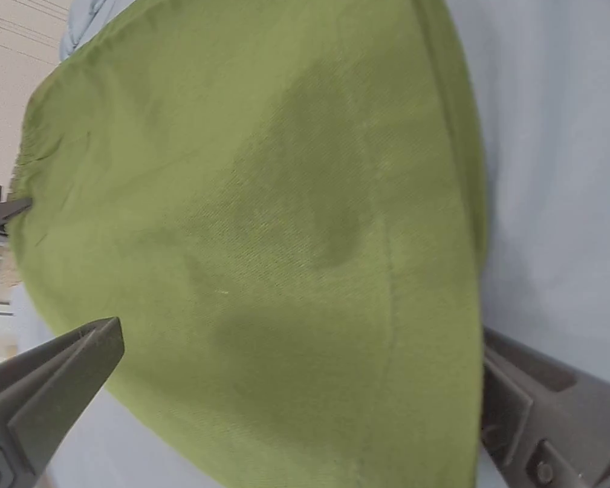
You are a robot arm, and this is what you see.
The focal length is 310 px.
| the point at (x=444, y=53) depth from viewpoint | 0.07 m |
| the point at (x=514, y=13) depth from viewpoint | 0.06 m |
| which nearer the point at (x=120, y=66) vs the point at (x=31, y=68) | the point at (x=120, y=66) |
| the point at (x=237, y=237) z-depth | 0.11 m |
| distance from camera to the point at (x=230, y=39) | 0.12 m |
